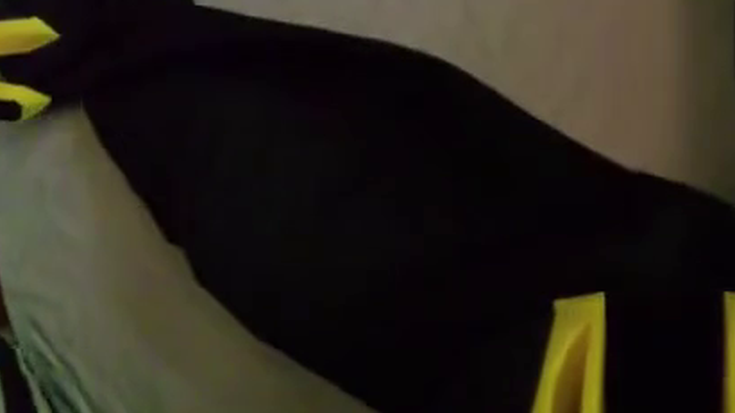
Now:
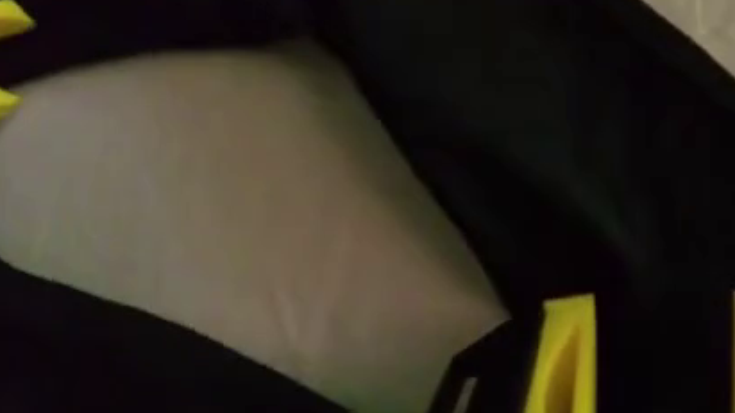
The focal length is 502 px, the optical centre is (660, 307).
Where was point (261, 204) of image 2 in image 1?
[502, 26]
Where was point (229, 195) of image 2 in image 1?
[472, 14]
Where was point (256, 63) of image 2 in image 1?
out of view
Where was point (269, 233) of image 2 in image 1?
[504, 48]
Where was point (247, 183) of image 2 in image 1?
[492, 8]
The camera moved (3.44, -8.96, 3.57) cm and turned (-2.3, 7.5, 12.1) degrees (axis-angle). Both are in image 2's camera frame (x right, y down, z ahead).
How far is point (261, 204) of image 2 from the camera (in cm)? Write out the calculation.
Same point in image 1: (502, 26)
Lens distortion: too large to triangulate
Estimated depth ≈ 18.3 cm
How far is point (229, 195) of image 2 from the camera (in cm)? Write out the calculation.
Same point in image 1: (472, 14)
Lens distortion: too large to triangulate
Estimated depth ≈ 18.0 cm
